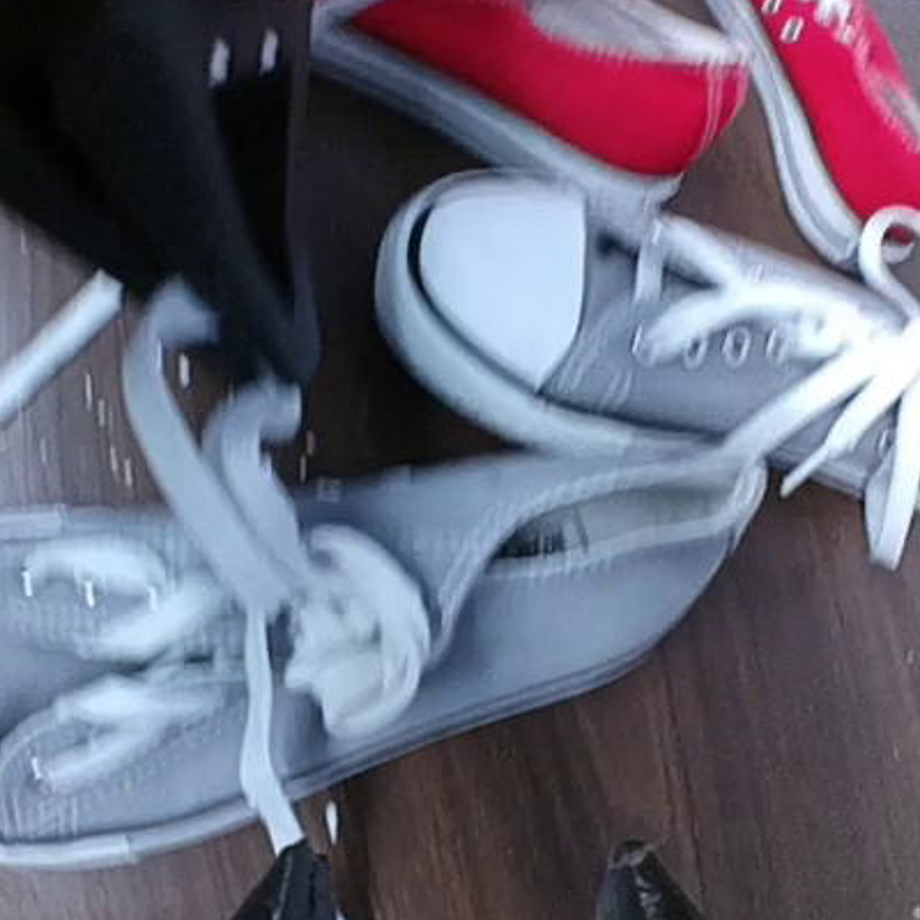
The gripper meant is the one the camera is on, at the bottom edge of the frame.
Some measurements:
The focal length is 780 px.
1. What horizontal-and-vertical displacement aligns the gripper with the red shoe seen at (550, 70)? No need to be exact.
3 centimeters to the right / 11 centimeters up.
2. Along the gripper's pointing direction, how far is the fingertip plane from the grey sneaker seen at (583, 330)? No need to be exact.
15 centimeters.
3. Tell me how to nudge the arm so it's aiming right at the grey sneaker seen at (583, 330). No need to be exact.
3 centimeters to the right / 3 centimeters up.
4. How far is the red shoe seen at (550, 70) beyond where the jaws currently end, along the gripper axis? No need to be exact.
22 centimeters.
